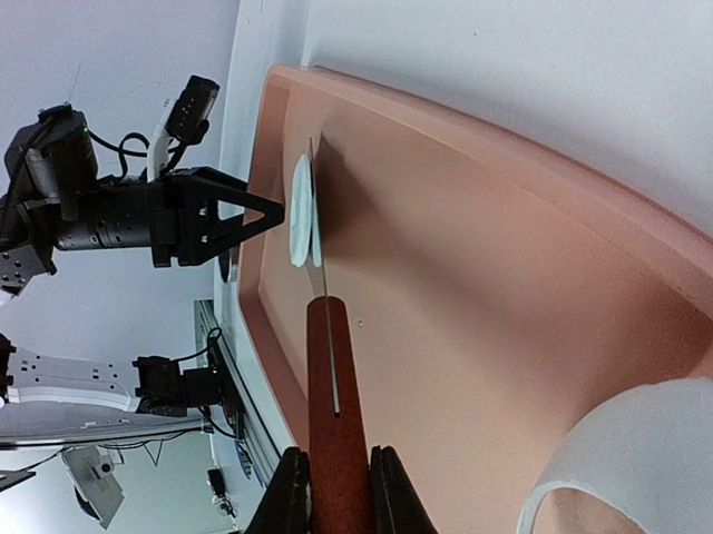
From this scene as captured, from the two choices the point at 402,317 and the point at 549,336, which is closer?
the point at 549,336

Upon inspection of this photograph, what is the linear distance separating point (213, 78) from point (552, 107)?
1.979 ft

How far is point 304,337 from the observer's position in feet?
0.902

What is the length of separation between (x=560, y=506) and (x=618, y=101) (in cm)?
13.4

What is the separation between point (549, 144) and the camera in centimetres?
11.6

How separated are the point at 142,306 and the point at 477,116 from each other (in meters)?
0.693

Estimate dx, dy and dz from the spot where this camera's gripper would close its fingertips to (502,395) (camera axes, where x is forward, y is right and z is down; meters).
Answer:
(0.035, 0.055, -0.004)

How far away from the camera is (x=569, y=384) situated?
0.104m

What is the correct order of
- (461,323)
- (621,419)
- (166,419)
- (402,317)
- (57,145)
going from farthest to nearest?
1. (166,419)
2. (57,145)
3. (402,317)
4. (461,323)
5. (621,419)

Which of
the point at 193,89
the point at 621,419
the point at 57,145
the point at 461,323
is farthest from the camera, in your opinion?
the point at 193,89

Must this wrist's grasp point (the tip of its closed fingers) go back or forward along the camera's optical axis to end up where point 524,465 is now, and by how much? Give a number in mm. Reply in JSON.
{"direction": "forward", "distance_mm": 24}

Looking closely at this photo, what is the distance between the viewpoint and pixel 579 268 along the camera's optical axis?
0.102 m

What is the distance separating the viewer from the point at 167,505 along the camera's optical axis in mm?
913

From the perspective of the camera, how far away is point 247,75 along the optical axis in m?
0.443

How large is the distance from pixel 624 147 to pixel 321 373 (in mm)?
117

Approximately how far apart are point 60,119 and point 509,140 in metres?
0.299

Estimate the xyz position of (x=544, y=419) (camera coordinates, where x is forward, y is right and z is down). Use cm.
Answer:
(11.2, 6.6, 5.2)

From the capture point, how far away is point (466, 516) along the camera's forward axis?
0.465 ft

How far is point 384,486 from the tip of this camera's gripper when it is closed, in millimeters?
19

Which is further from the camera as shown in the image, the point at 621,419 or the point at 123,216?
the point at 123,216

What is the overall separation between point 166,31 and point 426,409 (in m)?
0.654

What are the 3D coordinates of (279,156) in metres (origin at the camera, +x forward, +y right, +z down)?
(0.300, -0.056, -0.091)

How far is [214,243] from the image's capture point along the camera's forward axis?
285mm

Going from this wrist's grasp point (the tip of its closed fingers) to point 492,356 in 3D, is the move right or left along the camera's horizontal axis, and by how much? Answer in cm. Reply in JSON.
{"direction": "right", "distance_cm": 5.1}

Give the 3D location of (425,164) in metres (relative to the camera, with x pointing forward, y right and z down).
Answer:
(0.159, 0.033, -0.045)

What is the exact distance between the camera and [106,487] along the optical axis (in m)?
0.738

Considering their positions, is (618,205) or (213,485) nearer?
(618,205)
